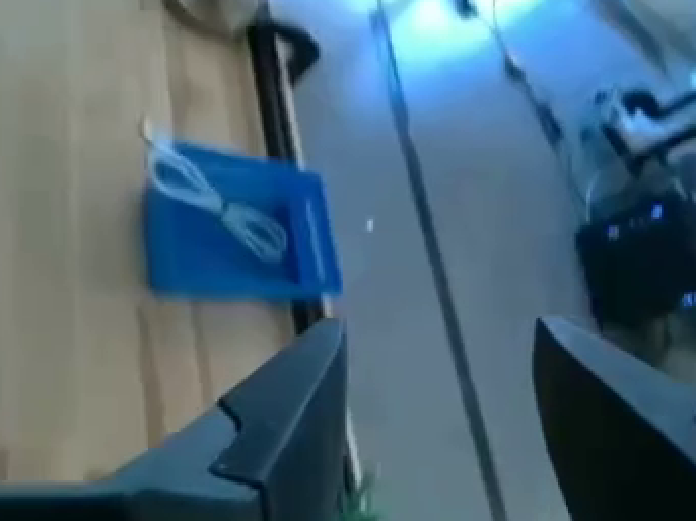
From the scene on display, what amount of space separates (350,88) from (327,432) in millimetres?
2336

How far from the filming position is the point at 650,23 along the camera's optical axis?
470.6cm

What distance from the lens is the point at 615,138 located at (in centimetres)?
365.8

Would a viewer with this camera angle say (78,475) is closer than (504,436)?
Yes

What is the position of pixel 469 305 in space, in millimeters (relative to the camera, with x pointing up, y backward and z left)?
(-157, -2318, -435)

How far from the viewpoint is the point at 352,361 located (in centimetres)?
185.7

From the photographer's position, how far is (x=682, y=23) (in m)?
4.588

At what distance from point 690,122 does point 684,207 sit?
109.3 cm

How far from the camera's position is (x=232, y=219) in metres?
0.535

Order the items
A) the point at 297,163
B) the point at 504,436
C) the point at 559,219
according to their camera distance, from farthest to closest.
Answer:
the point at 559,219
the point at 504,436
the point at 297,163

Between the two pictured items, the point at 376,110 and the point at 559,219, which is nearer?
the point at 376,110

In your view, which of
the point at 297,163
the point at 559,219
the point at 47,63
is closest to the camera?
the point at 47,63

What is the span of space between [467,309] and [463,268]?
0.530 feet

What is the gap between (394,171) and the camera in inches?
91.37

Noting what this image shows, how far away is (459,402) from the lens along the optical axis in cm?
209.9

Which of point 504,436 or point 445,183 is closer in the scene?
point 504,436

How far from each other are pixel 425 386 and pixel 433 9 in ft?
6.034

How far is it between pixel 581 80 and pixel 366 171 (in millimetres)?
2286

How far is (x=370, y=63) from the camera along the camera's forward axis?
2.486 m

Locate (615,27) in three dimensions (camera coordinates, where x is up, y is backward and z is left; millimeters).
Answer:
(1724, -4655, -1983)

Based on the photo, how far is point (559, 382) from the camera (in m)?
0.092

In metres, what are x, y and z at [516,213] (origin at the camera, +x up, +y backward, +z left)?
(0.201, -2.777, -0.726)

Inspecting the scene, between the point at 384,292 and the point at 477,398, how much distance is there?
48.6cm
